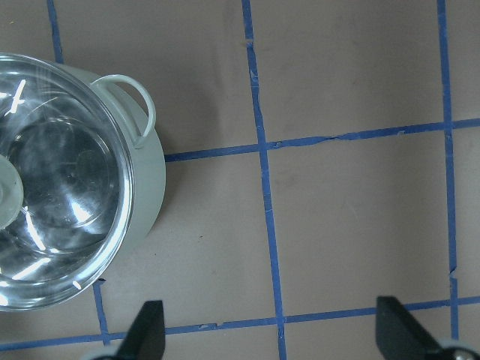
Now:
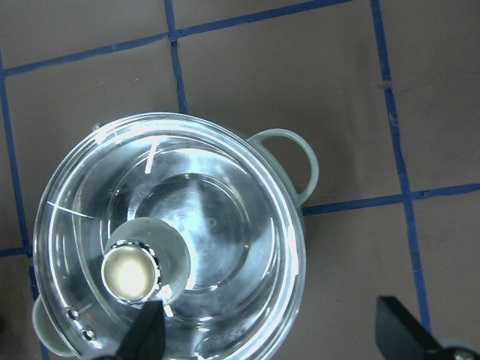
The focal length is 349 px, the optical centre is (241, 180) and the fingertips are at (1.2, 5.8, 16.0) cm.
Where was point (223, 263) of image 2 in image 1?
[88, 203]
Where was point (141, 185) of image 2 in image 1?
[9, 125]
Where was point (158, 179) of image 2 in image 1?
[25, 121]
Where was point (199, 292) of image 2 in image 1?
[63, 228]
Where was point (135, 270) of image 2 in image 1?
out of view
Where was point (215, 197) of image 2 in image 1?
[82, 141]
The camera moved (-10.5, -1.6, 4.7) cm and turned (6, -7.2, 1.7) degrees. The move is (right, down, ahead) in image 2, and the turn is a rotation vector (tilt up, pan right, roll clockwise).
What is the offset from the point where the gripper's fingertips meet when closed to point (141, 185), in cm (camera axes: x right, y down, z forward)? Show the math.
Same point in image 1: (9, 125)
Lens distortion: small
With the camera's turn undone = (9, 125) rotated by (-6, 7.2, -1.7) degrees = (69, 170)
Disparity in x = 69 - 141 = -72 px
Pixels from centre = 69 - 241 = -172 px
Depth = (focal length * move right - pixels from centre * move ahead) / disparity = (349 * (-10.5) - (-172) * 4.7) / (-72) = (-3664.5 - (-808.4)) / (-72) = -2856.1 / (-72) = 39.7 cm
Right of the camera = (x - centre x) * depth / focal length = (141 - 241) * 39.7 / 349 = -11.4 cm
Down from the camera = (y - centre y) * depth / focal length = (185 - 180) * 39.7 / 349 = 0.6 cm
From the fingertips = (right, down, depth) - fingertips = (-11.4, 0.6, 39.7) - (1.2, 5.8, 16.0) = (-12.6, -5.2, 23.7) cm
Is that point where the fingertips would close? no
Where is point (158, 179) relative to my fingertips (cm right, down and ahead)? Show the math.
Same point in image 1: (25, 121)
Lens distortion: small
With the camera's turn undone = (25, 121) rotated by (-6, 7.2, -1.7) degrees = (82, 166)
Disparity in x = 82 - 158 = -76 px
Pixels from centre = 82 - 241 = -159 px
Depth = (focal length * move right - pixels from centre * move ahead) / disparity = (349 * (-10.5) - (-159) * 4.7) / (-76) = (-3664.5 - (-747.3)) / (-76) = -2917.2 / (-76) = 38.4 cm
Right of the camera = (x - centre x) * depth / focal length = (158 - 241) * 38.4 / 349 = -9.1 cm
Down from the camera = (y - centre y) * depth / focal length = (179 - 180) * 38.4 / 349 = -0.1 cm
From the fingertips = (right, down, depth) - fingertips = (-9.1, -0.1, 38.4) - (1.2, 5.8, 16.0) = (-10.3, -5.9, 22.4) cm
Is that point where the fingertips would close? no
